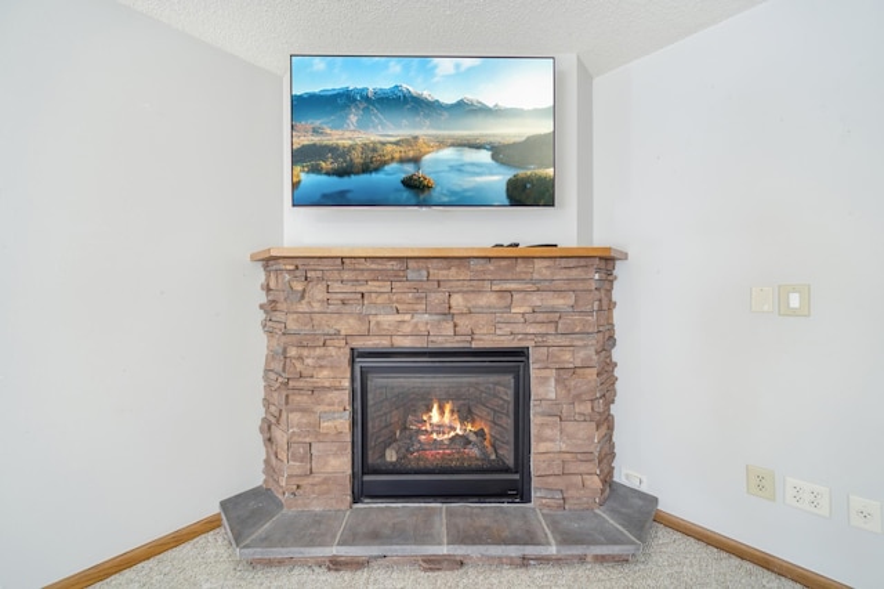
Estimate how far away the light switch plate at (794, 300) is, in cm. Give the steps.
Edges: (778, 300), (810, 300)
True size ≈ 12.6 cm
Size in the image = 810 - 778 = 32 px
Focal length ≈ 390 px
Distance = focal length · true size / size in the image = 390 · 12.6 / 32 = 153.6 cm
